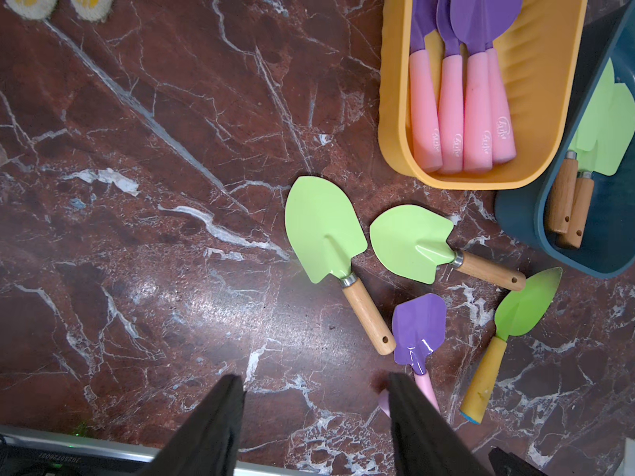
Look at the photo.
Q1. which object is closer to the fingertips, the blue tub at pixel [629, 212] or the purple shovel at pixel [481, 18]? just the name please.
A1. the purple shovel

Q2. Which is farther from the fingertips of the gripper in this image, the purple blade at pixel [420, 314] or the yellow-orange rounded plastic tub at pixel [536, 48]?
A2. the yellow-orange rounded plastic tub

